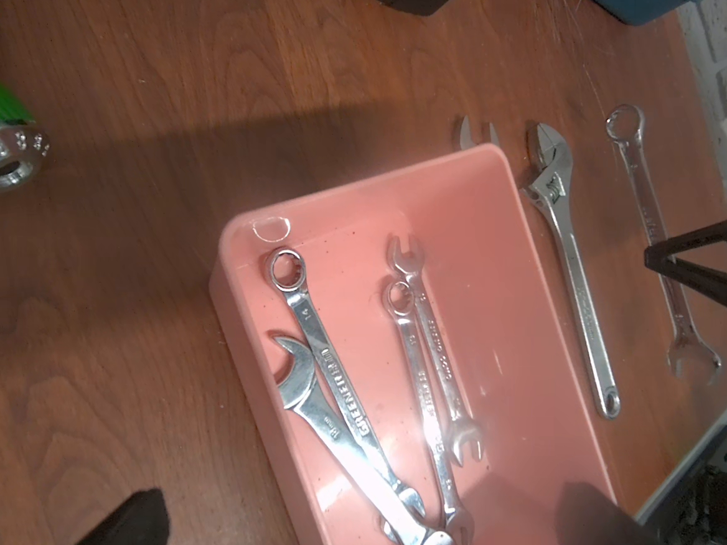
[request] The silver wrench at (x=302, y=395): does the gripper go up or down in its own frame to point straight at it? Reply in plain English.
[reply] Shift down.
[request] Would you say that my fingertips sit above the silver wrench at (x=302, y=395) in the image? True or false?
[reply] False.
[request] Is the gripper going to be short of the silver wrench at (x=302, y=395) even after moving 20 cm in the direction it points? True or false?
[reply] false
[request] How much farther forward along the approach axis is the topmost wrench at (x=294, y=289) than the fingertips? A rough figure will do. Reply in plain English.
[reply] 14 cm ahead.
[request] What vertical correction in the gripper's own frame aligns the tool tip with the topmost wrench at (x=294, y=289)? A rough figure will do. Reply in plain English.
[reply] Move 3 cm down.
